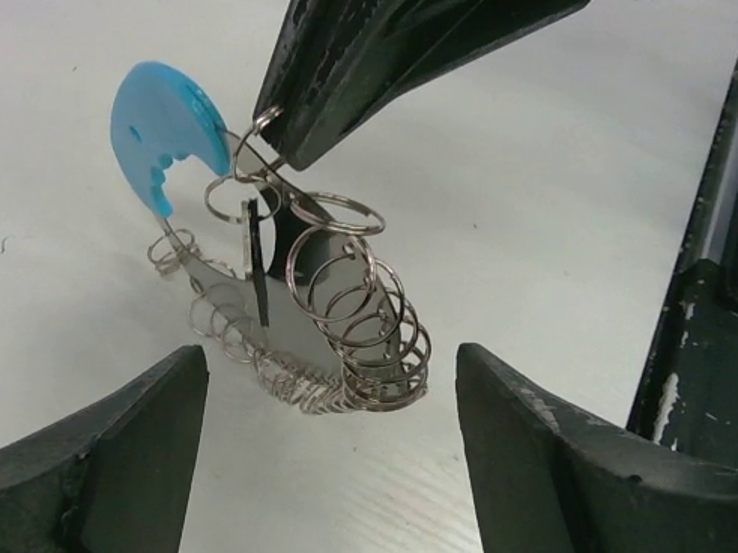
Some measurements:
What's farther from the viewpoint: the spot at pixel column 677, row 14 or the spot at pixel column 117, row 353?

The spot at pixel column 677, row 14.

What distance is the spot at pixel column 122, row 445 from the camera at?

Approx. 89 mm.

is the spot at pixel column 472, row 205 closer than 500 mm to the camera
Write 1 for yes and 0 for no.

1

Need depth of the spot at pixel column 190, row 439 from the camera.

Approx. 129 mm.

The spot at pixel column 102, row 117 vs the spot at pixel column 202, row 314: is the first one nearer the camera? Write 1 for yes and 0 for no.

0

